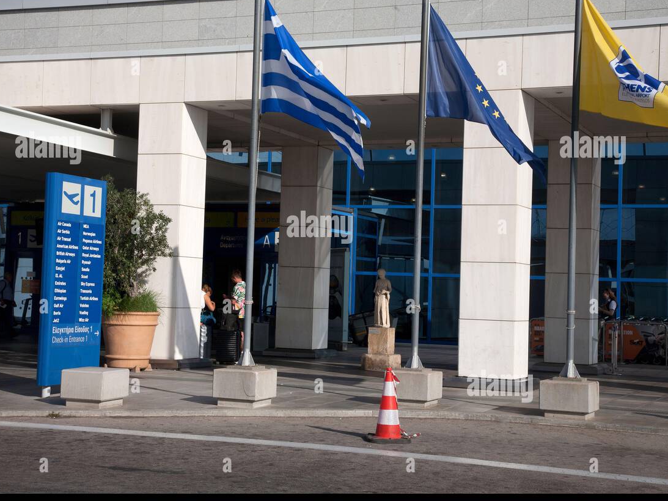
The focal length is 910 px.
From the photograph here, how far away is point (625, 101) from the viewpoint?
1257 cm

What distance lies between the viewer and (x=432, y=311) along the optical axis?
98.8 feet

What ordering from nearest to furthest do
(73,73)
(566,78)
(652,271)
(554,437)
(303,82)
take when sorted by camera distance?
(554,437) → (303,82) → (566,78) → (73,73) → (652,271)

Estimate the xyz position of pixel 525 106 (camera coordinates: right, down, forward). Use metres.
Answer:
(3.60, -2.71, 17.17)

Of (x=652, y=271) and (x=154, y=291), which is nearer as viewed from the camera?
(x=154, y=291)

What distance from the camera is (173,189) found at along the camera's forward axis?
1857 centimetres

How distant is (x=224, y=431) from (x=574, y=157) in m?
6.24

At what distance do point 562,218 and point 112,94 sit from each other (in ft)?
35.8

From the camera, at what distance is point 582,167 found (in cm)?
2228

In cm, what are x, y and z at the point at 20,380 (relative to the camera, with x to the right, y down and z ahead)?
(-552, 230, 1589)

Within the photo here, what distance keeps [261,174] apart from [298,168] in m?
2.37

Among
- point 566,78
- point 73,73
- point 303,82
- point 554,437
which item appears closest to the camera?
point 554,437

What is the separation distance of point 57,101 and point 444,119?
27.9 ft

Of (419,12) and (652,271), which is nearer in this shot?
(419,12)

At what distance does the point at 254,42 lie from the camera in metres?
13.7

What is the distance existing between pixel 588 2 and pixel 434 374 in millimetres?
5956

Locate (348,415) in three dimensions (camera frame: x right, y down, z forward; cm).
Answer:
(20, 237, 1308)

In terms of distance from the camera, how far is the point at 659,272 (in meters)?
27.8

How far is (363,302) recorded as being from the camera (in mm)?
30900

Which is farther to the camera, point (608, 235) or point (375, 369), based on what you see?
point (608, 235)

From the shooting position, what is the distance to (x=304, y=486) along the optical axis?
26.3 ft

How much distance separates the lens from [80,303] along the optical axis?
47.2 feet

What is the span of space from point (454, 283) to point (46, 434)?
20.5 meters
